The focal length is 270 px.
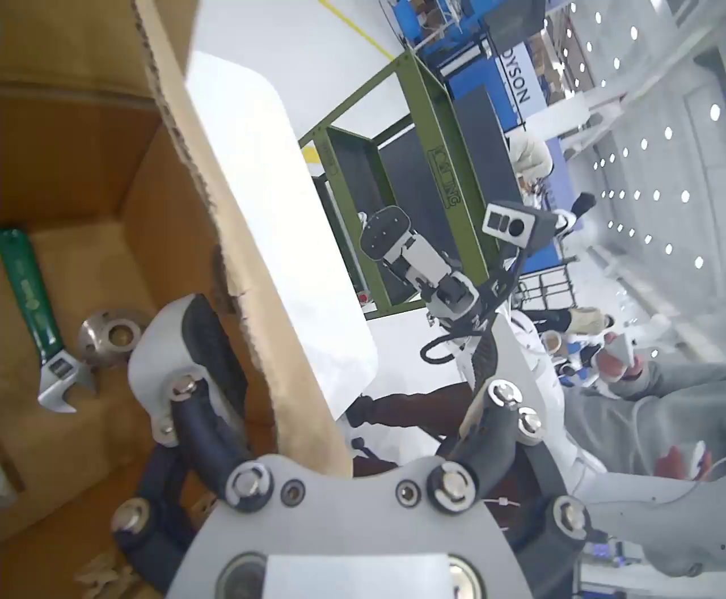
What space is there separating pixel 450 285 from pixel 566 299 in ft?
16.366

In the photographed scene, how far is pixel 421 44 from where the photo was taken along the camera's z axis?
3.806 m

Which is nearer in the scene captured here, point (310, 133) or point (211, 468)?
point (211, 468)

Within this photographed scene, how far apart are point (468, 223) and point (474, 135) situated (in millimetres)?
761

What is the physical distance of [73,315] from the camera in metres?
0.219

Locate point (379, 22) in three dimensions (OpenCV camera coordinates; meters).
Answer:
(0.285, -3.288, 2.976)

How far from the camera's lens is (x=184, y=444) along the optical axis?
6.7 centimetres

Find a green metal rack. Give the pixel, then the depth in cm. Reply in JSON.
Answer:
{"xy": [436, 169], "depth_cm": 71.5}

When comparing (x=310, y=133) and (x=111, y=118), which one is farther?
(x=310, y=133)

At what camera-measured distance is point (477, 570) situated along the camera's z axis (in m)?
0.047

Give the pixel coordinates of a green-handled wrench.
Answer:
(34, 307)

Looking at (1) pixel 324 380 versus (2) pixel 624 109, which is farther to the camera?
(2) pixel 624 109

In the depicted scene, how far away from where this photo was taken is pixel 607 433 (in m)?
0.599

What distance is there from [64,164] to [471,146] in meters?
1.417

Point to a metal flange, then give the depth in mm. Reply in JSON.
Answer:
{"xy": [110, 337], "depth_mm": 225}

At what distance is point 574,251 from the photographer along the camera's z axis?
15.914ft

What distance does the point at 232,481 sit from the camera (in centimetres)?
5.7

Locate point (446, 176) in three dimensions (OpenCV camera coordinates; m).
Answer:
(0.242, -0.332, 0.707)

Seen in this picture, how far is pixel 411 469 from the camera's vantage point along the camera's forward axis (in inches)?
2.39

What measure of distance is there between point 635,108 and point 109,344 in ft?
19.673
